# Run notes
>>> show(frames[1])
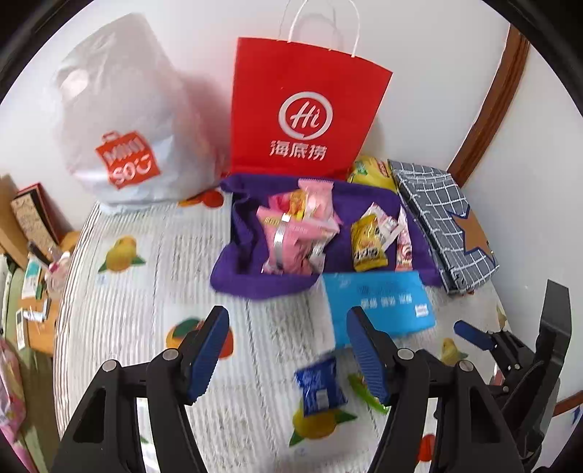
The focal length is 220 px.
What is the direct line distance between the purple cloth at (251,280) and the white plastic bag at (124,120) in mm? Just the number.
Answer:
261
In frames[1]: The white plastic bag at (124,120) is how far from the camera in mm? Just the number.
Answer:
184
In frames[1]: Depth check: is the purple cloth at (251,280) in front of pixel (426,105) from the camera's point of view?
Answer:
Yes
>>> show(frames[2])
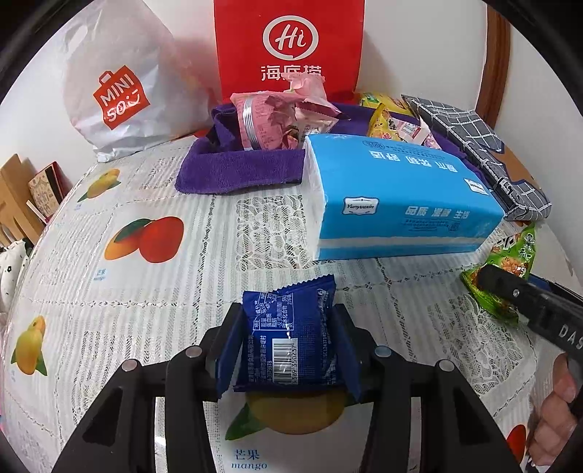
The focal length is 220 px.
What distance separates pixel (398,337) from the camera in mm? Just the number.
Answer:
114
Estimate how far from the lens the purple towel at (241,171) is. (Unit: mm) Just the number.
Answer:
180
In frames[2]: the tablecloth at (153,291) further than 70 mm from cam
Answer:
Yes
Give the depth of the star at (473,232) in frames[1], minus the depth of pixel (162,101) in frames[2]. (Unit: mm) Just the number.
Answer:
188
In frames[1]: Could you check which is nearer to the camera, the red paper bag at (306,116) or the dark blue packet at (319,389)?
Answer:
dark blue packet
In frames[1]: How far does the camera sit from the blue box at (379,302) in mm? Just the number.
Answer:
238
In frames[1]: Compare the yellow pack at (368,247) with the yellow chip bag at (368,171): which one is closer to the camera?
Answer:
yellow pack
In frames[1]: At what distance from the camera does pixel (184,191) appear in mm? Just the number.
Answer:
333
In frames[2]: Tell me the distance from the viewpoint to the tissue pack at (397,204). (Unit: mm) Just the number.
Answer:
109
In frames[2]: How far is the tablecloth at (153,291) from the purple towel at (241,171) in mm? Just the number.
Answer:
119
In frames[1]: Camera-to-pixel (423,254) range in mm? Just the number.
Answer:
343
